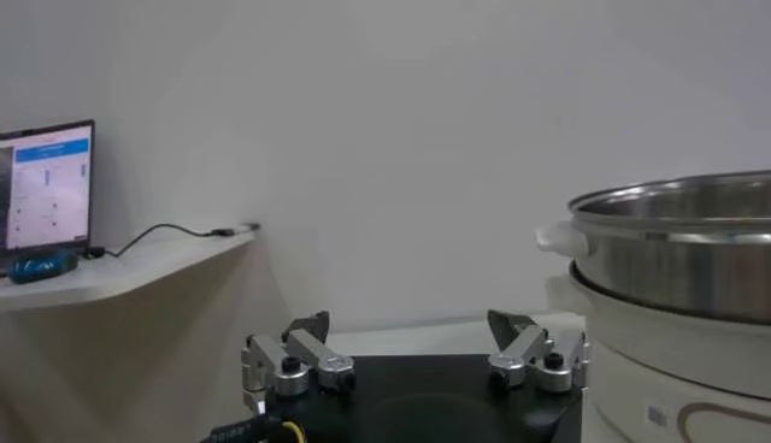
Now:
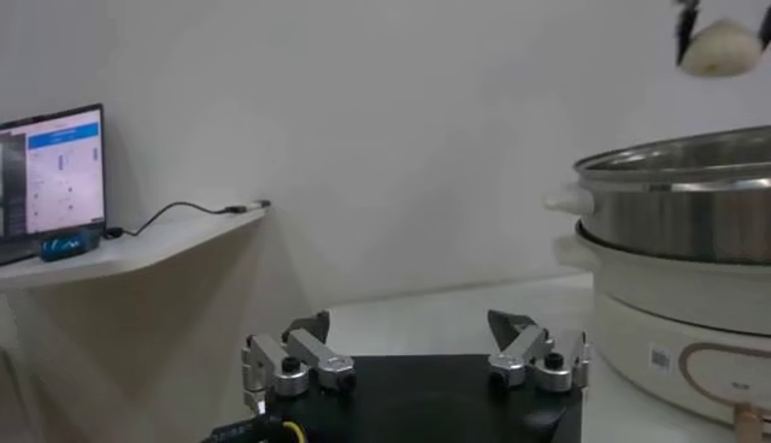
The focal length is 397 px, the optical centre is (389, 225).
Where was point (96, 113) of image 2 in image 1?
[87, 129]
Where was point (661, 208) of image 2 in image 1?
[658, 258]
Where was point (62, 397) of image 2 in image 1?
[29, 422]
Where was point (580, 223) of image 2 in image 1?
[573, 264]
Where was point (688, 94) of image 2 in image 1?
[683, 134]
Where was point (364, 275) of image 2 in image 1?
[352, 304]
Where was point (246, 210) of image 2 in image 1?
[233, 233]
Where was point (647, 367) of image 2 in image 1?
[644, 424]
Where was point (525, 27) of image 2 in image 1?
[522, 61]
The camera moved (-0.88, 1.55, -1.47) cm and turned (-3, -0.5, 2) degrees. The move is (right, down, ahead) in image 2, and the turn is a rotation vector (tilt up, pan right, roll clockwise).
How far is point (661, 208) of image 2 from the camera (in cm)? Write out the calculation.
Same point in image 1: (658, 258)
Lens distortion: small
With the camera's turn undone = (658, 258) rotated by (3, 0.5, -2) degrees = (663, 228)
Parallax in y = 228 − 208 = 20 px
Pixels from centre = 228 − 225 = 3 px
Depth = (focal length × move down − pixels from centre × move ahead) / parallax = (397 × 1.55 − 3 × (-1.47)) / 20 = (615.35 − (-4.41)) / 20 = 619.76 / 20 = 31.0 cm
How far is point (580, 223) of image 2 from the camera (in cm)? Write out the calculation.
Same point in image 1: (573, 264)
Lens distortion: small
With the camera's turn undone = (573, 264) rotated by (3, 0.5, -2) degrees = (577, 237)
Parallax in y = 237 − 223 = 14 px
Pixels from centre = 237 − 225 = 12 px
Depth = (focal length × move down − pixels from centre × move ahead) / parallax = (397 × 1.55 − 12 × (-1.47)) / 14 = (615.35 − (-17.64)) / 14 = 632.99 / 14 = 45.2 cm
